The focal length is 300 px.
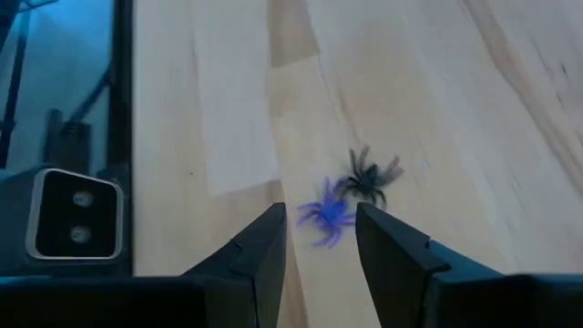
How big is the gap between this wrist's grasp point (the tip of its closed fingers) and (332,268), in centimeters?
4.5

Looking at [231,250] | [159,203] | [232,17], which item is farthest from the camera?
[232,17]

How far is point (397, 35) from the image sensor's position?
170 mm

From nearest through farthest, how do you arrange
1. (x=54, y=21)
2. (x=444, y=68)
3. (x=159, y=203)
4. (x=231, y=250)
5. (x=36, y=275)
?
(x=231, y=250) < (x=36, y=275) < (x=444, y=68) < (x=159, y=203) < (x=54, y=21)

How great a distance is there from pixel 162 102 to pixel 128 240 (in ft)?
0.303

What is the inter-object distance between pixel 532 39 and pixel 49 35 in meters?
0.364

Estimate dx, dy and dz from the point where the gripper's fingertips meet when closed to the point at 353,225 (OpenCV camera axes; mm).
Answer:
(17, 11, 35)

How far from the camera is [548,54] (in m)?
0.145

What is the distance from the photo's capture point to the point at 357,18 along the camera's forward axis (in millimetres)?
181

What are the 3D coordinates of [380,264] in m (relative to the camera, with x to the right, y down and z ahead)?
(0.023, 0.028, 0.082)

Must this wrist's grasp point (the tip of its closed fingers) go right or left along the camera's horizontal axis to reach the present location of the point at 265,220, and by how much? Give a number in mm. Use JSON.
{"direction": "left", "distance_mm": 20}

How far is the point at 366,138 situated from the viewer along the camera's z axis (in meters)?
0.156

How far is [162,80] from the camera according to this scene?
0.208 metres

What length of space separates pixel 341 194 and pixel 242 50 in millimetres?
118

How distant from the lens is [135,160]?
0.193m

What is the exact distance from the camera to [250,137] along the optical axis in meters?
0.175

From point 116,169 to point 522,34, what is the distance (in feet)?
0.805

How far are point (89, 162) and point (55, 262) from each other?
62 mm

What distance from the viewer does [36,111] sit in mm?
236

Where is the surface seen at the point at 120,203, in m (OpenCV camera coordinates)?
(-0.101, 0.023, 0.169)

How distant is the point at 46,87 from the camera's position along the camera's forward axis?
242 mm

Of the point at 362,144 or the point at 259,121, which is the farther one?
the point at 259,121

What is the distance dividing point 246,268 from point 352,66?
0.142m

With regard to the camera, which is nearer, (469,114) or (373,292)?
(373,292)

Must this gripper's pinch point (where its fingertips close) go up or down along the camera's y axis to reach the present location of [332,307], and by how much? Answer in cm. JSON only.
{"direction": "down", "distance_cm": 4.7}

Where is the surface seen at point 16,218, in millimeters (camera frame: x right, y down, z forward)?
(-122, 24, 128)

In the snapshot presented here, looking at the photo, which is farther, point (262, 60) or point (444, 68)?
point (262, 60)
